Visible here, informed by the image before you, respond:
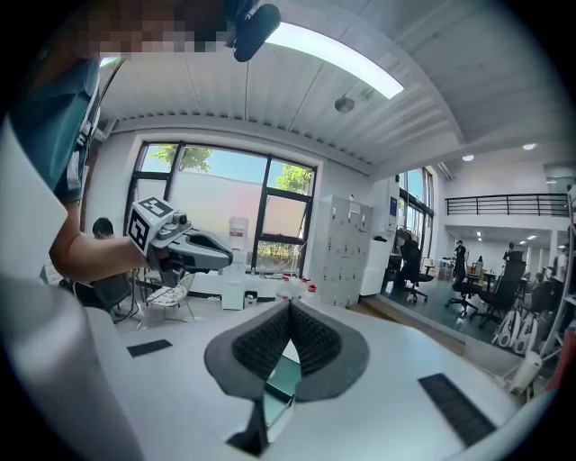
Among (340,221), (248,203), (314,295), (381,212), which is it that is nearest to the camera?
(314,295)

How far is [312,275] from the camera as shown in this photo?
2.94 metres

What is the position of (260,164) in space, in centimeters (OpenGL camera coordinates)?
(-76.0, 168.5, -325.5)

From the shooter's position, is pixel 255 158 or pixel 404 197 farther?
pixel 404 197

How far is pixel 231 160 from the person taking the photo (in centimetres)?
306.4

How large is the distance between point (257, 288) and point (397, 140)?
4583 millimetres

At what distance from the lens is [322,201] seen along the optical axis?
301.4 cm

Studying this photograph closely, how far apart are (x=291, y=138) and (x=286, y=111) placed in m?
0.71

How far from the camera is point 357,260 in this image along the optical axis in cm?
280.7

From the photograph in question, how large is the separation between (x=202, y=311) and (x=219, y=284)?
68.2 centimetres

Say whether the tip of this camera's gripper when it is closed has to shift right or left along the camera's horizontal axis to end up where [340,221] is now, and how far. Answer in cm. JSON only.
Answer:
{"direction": "right", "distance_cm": 104.2}

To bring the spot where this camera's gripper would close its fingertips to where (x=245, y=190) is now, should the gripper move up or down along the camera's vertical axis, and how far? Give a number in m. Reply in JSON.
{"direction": "up", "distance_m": 1.018}

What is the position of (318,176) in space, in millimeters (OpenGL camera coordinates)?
(748, 1413, -3454)

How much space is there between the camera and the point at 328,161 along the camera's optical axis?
331.1cm

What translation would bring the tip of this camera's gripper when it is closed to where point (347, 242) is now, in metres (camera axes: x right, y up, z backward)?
(1.225, -0.219, -2.626)

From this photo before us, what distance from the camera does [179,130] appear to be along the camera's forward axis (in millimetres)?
2236

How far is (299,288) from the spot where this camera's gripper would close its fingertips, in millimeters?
2941

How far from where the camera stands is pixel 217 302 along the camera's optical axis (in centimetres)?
246.7

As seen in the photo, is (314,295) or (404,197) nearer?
(314,295)

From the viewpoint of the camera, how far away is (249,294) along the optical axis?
8.467 feet

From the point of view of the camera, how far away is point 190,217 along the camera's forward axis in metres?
2.82

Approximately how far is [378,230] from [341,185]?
189.2 centimetres

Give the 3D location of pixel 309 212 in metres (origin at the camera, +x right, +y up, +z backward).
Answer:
(0.506, 0.472, -3.566)

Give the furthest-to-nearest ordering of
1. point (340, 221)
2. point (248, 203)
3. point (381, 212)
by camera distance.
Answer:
point (381, 212) → point (248, 203) → point (340, 221)

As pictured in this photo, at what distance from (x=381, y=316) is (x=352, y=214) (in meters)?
2.26

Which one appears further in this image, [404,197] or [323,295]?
[404,197]

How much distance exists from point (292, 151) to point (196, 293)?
3.96 metres
